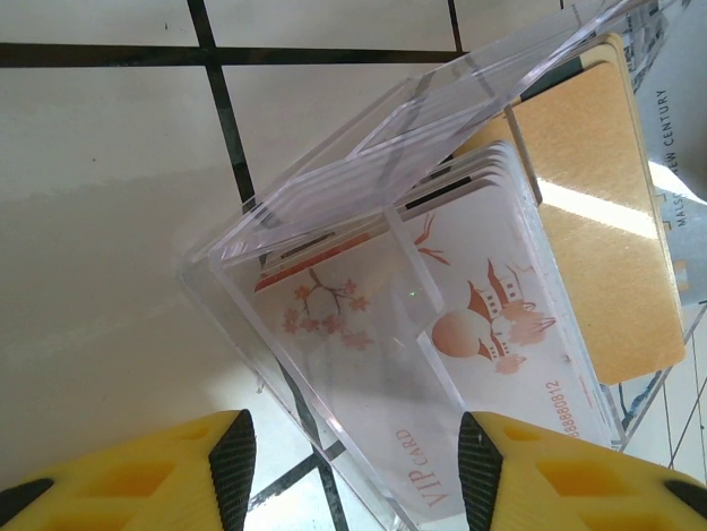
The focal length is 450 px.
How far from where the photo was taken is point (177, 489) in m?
0.06

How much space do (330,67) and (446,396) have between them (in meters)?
0.09

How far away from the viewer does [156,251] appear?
8.9cm

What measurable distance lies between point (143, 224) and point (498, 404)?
0.261 feet

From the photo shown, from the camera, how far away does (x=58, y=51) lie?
7.9cm

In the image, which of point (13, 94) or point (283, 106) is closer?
point (13, 94)

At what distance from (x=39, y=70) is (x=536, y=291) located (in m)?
0.09

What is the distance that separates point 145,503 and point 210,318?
0.04 meters

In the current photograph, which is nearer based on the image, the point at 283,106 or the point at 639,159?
the point at 639,159

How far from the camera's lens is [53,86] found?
0.08 meters

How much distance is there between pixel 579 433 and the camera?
0.305 ft

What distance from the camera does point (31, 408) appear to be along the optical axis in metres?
0.07

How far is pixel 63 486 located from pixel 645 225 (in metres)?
0.12

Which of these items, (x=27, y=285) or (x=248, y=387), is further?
(x=248, y=387)

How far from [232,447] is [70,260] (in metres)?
0.04

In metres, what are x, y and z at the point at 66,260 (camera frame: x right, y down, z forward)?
(-0.051, -0.001, 0.079)

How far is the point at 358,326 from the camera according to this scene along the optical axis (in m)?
0.08

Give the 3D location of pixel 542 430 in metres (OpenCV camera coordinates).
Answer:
(0.033, 0.029, 0.079)

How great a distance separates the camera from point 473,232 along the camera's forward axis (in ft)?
0.23

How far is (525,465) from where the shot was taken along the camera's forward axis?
6.7cm

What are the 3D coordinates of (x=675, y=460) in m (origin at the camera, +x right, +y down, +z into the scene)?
(0.259, 0.156, 0.357)
